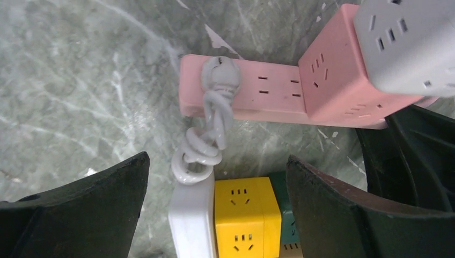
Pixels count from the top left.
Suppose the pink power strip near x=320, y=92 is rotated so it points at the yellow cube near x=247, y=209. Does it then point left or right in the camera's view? left
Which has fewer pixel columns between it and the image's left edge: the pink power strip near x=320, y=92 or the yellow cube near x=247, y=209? the yellow cube
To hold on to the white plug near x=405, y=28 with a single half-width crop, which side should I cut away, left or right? left
